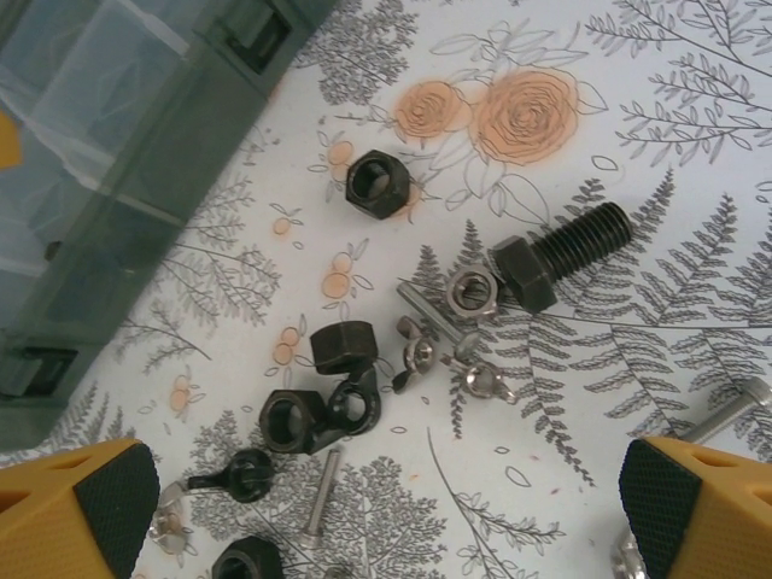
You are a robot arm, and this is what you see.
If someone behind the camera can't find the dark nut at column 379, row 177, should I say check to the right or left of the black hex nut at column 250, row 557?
right
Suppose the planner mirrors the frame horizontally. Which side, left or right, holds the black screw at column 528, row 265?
left
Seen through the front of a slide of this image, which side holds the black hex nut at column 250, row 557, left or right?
left
